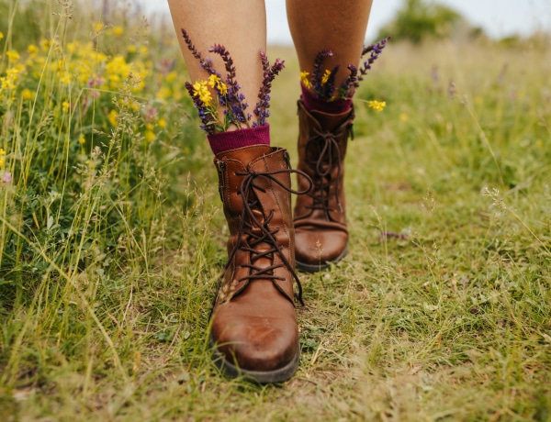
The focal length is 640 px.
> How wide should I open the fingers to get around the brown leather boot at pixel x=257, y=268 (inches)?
That'd be about 3.7 inches.
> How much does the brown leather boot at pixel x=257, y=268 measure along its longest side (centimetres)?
I'd put the brown leather boot at pixel x=257, y=268 at 32.6 centimetres.
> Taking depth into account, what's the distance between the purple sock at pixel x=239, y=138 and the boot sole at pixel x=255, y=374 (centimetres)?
I'd say 31.9 centimetres.
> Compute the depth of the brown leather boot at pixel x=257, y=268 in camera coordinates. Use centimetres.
87.1 centimetres, roughly.
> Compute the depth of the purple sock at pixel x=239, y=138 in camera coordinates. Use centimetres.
I'd estimate 88.4 centimetres.
